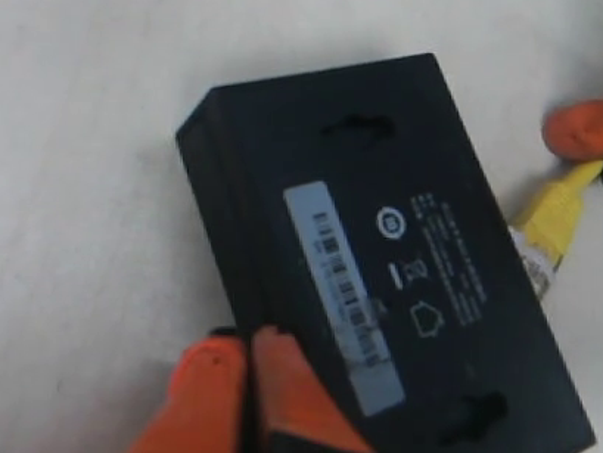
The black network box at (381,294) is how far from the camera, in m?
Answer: about 0.120 m
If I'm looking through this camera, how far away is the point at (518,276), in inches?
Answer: about 5.3 in
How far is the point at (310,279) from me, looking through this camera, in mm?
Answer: about 115 mm
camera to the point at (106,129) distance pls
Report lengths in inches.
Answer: about 5.2 in
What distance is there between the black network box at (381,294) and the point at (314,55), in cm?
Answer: about 6.3 cm
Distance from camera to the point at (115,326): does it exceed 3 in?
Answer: yes
